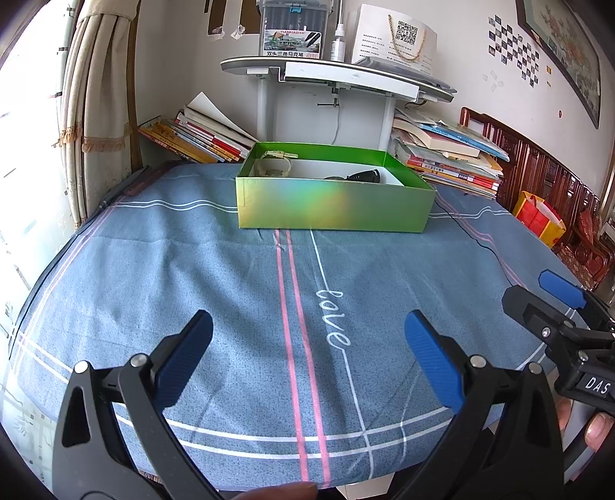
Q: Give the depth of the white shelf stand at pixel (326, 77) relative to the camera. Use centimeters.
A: 31.8
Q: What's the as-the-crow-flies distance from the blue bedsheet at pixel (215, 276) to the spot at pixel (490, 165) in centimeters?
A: 67.3
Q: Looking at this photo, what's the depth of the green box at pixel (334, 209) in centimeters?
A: 30.0
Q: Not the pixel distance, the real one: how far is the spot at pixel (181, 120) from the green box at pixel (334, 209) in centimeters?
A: 41.2
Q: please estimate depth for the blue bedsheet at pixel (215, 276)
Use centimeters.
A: 23.2
